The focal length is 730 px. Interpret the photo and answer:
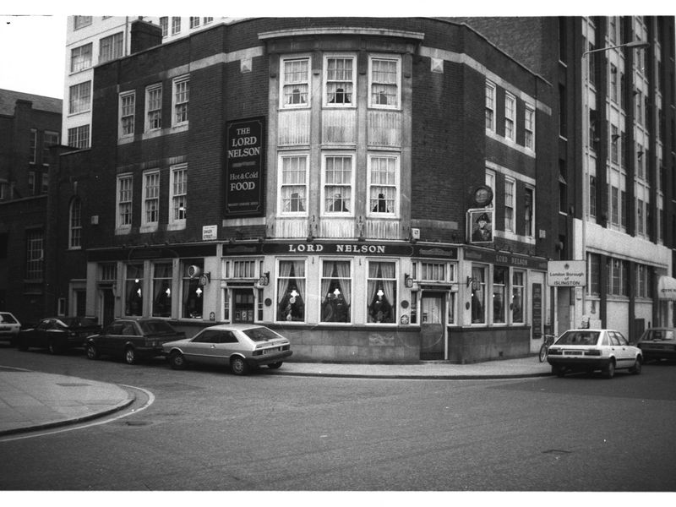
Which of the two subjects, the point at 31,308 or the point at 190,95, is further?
the point at 31,308

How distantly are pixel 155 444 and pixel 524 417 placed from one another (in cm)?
660

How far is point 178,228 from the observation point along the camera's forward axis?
2814cm

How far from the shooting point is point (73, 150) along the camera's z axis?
35.4 metres

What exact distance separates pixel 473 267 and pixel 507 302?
11.0 feet

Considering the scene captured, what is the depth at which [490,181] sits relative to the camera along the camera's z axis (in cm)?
2870

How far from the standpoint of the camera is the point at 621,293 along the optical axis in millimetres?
42531

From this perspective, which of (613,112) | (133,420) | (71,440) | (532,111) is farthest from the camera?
(613,112)

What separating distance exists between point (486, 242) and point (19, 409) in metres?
16.8

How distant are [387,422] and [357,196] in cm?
1333

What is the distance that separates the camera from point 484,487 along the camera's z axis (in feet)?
25.8

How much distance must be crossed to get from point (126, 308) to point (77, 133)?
26202mm

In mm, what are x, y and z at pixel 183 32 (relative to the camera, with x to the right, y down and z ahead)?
(-10040, -14386, 47844)

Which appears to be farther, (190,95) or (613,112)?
(613,112)

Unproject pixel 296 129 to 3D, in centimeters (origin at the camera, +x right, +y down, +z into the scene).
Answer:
(-144, -427, 2536)

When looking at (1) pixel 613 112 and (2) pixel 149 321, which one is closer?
(2) pixel 149 321

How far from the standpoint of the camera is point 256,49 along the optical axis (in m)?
26.0

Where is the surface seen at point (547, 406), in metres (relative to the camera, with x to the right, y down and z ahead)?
(4.23, 3.08, 14.86)

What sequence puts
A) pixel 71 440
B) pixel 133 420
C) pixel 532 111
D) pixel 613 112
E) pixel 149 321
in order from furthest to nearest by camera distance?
1. pixel 613 112
2. pixel 532 111
3. pixel 149 321
4. pixel 133 420
5. pixel 71 440

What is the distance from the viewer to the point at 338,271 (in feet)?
81.5

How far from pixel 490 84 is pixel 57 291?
2163 centimetres

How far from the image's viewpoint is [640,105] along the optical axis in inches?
1788

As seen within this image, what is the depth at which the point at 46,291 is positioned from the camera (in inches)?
1373
